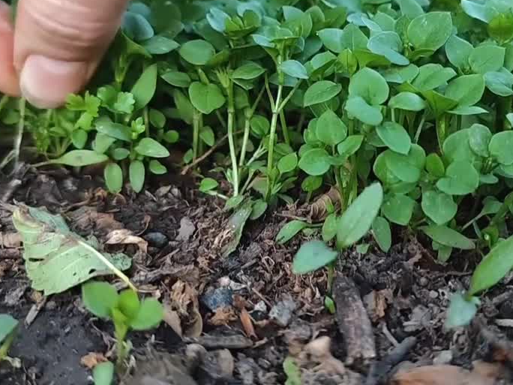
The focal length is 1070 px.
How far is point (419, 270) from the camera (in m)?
0.225
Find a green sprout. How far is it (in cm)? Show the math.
Location: (121, 313)
Edge pixels: (90, 282), (138, 329)
Span in the image = sqrt((138 - 90)^2 + (329 - 282)^2) = 67 px
Real span: about 1.2 cm
Distance from the camera = focal length * real span / span in the image = 1070 * 1.2 / 67 = 19.2 cm
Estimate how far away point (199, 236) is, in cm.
23.6
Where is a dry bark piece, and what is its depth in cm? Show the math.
Location: (353, 322)
Edge pixels: (340, 275), (364, 360)
Span in the image = sqrt((364 - 340)^2 + (360 - 275)^2) = 88 px
Real span: about 1.7 cm
Distance from the camera = focal length * real span / span in the image = 1070 * 1.7 / 88 = 20.7 cm
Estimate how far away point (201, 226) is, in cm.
23.9
